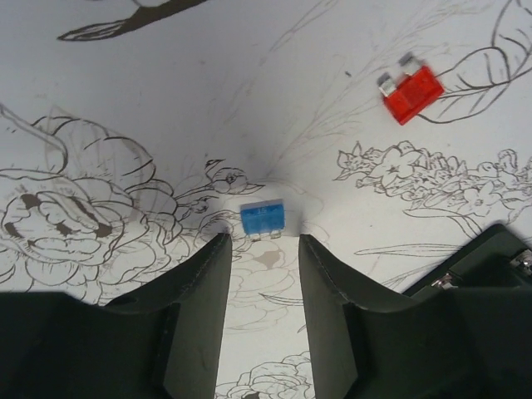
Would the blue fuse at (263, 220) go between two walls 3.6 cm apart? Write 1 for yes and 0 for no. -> 1
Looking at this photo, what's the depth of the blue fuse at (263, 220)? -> 14.6 cm
